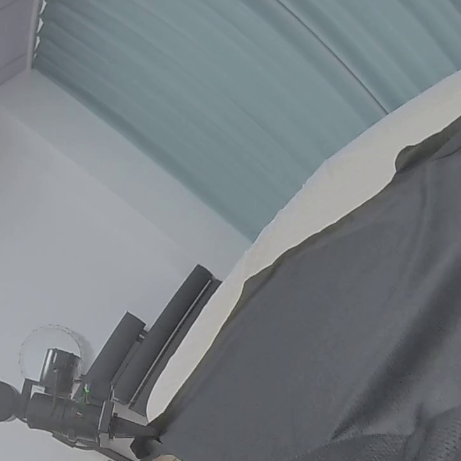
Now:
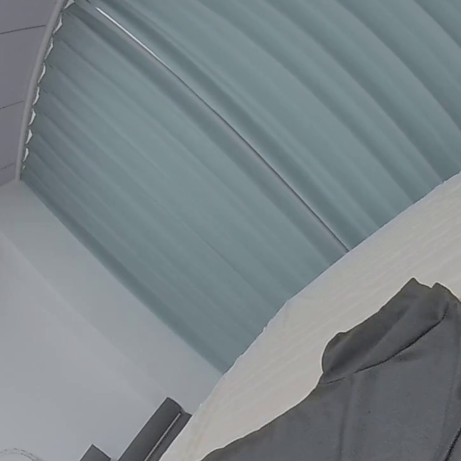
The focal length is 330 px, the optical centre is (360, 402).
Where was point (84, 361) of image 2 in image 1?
[114, 234]
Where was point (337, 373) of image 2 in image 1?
[409, 170]
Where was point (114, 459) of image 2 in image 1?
[148, 325]
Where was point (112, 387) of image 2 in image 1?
[144, 257]
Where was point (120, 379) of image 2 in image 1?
[151, 249]
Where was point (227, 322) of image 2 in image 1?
[258, 188]
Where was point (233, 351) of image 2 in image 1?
[263, 218]
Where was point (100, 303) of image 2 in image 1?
[127, 176]
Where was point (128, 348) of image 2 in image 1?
[157, 219]
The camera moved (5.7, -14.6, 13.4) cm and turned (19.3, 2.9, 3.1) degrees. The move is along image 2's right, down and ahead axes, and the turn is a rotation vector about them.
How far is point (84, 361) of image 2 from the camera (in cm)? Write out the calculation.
Same point in image 1: (114, 234)
Lens distortion: too large to triangulate
Depth by eye ~ 194.4 cm
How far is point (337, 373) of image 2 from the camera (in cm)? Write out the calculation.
Same point in image 1: (409, 170)
Lens distortion: too large to triangulate
Depth by eye ~ 35.3 cm
